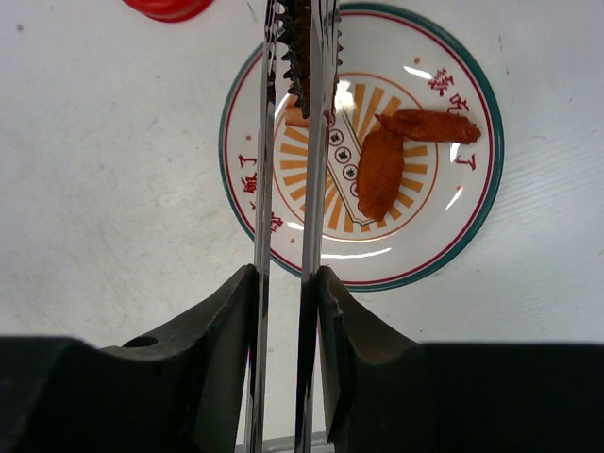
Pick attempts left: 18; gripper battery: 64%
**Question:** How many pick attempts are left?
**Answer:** 18 pick attempts

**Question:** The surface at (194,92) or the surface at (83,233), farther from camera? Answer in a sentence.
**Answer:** In this photo, of the surface at (194,92) and the surface at (83,233), the more distant one is the surface at (83,233).

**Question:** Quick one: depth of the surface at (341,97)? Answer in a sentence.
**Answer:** Along the camera's viewing axis, the surface at (341,97) is 262 mm out.

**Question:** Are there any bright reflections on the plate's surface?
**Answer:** Yes, shiny white highlights from the lighting show on the plate.

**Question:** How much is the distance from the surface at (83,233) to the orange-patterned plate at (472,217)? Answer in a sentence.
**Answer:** The real-world distance between the surface at (83,233) and the orange-patterned plate at (472,217) is approximately 381 mm.

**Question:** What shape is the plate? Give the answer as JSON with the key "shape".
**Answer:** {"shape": "round"}

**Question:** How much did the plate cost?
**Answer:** The photo can't show what the plate cost, so I can't tell.

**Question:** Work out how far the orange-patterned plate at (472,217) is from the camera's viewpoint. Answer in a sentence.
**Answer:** The distance from the camera to the orange-patterned plate at (472,217) comes out to 249 mm.

